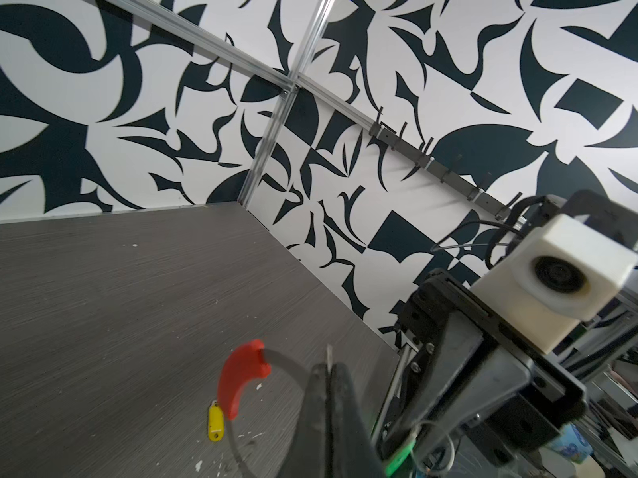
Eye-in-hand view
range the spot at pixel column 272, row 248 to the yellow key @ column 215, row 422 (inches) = 20
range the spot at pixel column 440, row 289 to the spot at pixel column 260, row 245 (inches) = 28
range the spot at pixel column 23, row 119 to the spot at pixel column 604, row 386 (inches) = 48
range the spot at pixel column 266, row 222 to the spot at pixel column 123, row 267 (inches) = 20
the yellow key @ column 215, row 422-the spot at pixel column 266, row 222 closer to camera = yellow key @ column 215, row 422
